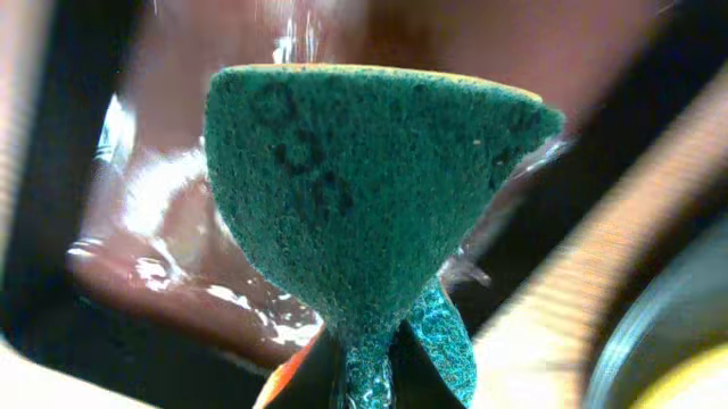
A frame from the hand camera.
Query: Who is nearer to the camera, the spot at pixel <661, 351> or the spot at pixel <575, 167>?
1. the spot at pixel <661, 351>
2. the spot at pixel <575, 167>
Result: 2. the spot at pixel <575, 167>
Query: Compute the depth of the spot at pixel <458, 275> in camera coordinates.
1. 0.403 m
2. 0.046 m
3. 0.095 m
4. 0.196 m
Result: 4. 0.196 m
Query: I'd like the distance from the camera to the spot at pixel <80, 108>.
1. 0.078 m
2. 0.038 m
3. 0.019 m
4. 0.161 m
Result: 4. 0.161 m
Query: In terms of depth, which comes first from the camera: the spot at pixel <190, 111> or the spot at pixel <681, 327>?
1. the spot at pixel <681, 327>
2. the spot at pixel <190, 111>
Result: 2. the spot at pixel <190, 111>
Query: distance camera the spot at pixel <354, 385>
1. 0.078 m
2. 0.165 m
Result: 1. 0.078 m
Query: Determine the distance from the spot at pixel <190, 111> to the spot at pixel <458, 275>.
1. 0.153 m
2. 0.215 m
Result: 1. 0.153 m
